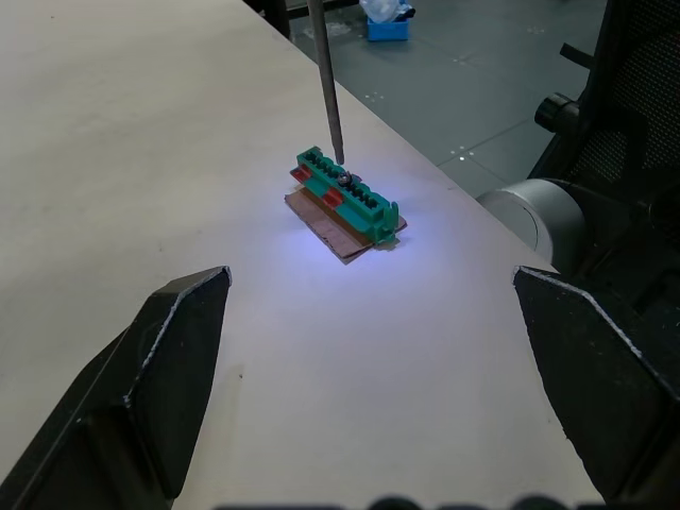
1. For this image, determine the depth of the small green-and-black block near (346, 203). I need it in cm.
It's roughly 15.8 cm from the lens.
2. Of point (303, 260) and point (634, 167), which has the smaller depth?
Point (303, 260) is in front.
3. what is distance between point (334, 227) and the small green-and-black block near (346, 203)
I need it in cm.
Straight line: 1.0 cm.
